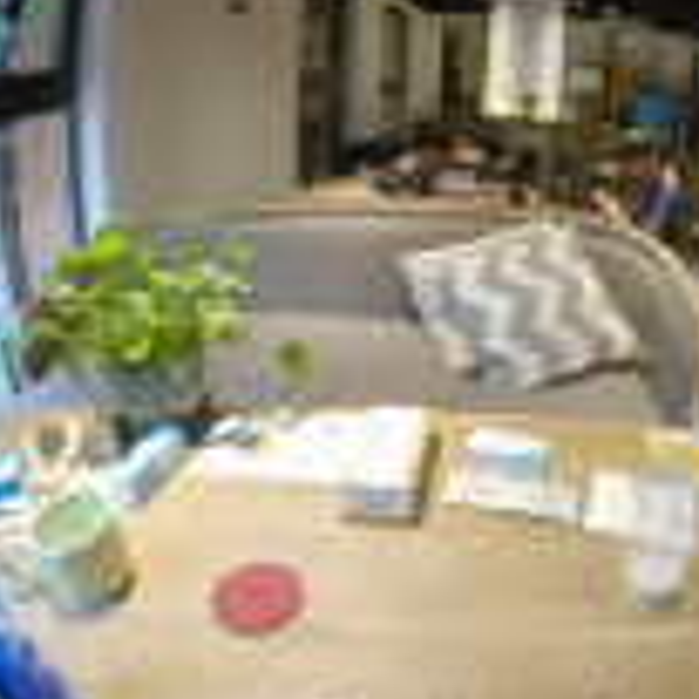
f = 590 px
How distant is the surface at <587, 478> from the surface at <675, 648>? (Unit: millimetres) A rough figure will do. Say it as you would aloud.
two hundred sixty-six millimetres

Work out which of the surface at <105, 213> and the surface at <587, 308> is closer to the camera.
the surface at <587, 308>

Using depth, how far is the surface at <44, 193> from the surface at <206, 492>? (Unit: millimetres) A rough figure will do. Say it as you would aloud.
one thousand six hundred forty-eight millimetres

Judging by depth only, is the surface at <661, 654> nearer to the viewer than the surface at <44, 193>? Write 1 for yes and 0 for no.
1

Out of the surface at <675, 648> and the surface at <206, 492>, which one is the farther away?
the surface at <206, 492>

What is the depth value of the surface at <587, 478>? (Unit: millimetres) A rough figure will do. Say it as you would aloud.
six hundred fifty-seven millimetres

